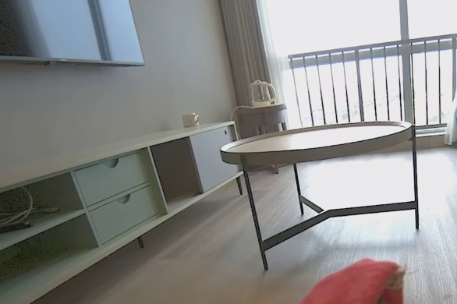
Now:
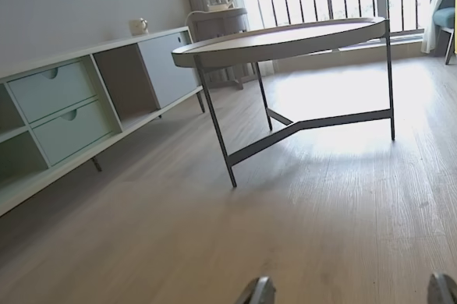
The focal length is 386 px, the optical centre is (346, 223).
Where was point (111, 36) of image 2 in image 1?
[166, 127]
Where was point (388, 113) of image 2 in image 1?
[413, 204]
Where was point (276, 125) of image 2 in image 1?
[307, 211]
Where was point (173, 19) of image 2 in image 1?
[221, 112]
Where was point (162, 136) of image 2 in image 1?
[202, 215]
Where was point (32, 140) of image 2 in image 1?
[87, 221]
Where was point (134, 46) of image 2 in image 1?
[186, 139]
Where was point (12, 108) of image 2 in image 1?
[74, 193]
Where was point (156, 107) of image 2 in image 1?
[199, 191]
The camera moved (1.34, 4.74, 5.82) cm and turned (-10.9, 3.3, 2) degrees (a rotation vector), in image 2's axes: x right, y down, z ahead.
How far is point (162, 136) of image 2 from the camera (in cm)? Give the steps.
Match in image 1: (202, 215)
Lens distortion: small
Corrected for the turn = (202, 215) rotated by (10.9, -3.3, -2) degrees = (171, 145)
Disparity in x = 171 − 162 = 9 px, too small to triangulate
Depth ≈ 211.5 cm
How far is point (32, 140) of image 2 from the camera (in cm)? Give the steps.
Match in image 1: (87, 221)
Lens distortion: too large to triangulate
Depth ≈ 123.8 cm
